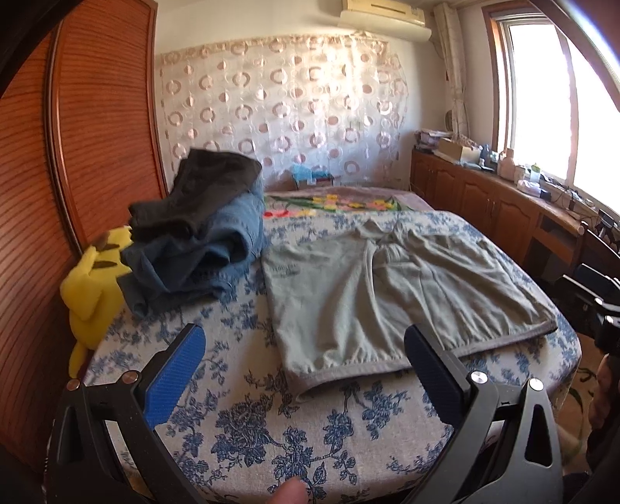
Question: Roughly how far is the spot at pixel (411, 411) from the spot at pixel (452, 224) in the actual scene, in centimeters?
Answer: About 44 centimeters

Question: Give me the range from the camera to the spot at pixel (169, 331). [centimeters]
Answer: About 24 centimeters

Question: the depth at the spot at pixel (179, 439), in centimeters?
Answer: About 14 centimeters

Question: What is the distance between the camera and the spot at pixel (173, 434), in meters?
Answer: About 0.14 meters

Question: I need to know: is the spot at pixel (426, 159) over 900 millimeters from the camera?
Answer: Yes

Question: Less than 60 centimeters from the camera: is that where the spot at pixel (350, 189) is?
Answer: No

